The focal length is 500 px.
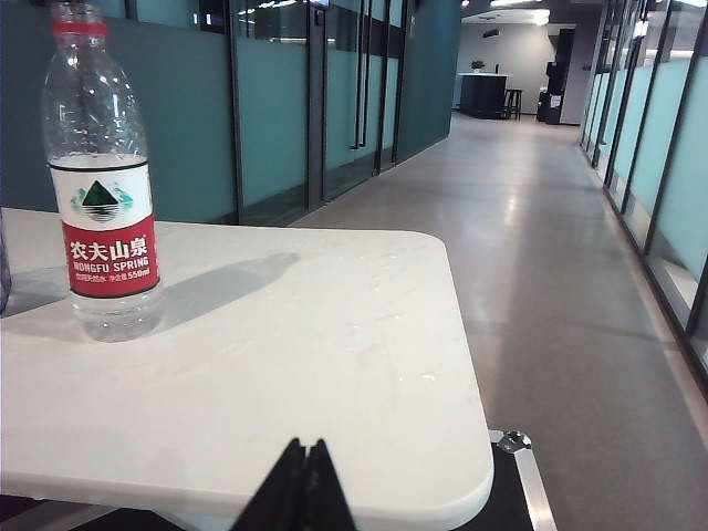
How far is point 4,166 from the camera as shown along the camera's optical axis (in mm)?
1689

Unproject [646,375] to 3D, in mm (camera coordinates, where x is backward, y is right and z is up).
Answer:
(-1722, 975, -380)

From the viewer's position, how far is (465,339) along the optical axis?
401 mm

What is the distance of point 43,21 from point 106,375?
1.93m

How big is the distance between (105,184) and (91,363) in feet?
0.41

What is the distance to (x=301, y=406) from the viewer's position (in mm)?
311

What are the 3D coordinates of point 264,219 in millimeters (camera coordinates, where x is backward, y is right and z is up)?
(-3166, -601, 280)

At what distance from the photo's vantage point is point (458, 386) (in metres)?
0.34

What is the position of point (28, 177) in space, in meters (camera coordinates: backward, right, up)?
(-1.778, -1.169, 0.304)

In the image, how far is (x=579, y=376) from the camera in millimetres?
1699

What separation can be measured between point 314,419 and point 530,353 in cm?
167.7

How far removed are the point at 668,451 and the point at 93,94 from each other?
1.57m

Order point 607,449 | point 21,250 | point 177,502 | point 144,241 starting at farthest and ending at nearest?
point 607,449
point 21,250
point 144,241
point 177,502

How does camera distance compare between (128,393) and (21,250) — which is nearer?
(128,393)

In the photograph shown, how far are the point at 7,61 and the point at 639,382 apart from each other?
2340 mm

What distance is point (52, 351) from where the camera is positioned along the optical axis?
0.36m

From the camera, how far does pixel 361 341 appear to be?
393 millimetres

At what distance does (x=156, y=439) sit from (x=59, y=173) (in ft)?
0.59

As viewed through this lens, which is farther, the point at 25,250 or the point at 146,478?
the point at 25,250

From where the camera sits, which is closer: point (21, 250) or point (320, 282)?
point (320, 282)

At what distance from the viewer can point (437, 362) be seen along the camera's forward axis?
368 mm

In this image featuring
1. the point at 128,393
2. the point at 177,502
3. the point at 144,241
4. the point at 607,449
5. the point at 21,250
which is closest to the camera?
the point at 177,502

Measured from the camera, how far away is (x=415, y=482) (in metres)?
0.26
